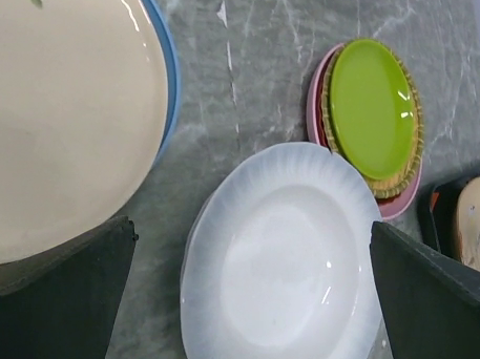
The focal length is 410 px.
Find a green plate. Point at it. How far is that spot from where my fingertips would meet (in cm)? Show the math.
Where the fingertips would meet: pixel (251, 229), depth ≈ 14.9 cm
Green plate: pixel (370, 99), depth ≈ 45.1 cm
Ahead = object depth - fingertip depth = 45.1 - 14.9 = 30.2 cm
Right of the fingertips ≈ 11.9 cm
Down from the fingertips ≈ -10.7 cm
Total distance = √(ahead² + right² + down²) = √(30.2² + 11.9² + (-10.7)²) = 34.2 cm
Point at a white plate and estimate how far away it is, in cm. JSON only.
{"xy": [282, 311], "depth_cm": 33.4}
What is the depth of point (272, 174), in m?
0.29
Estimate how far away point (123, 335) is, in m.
0.28
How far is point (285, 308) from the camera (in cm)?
33.6
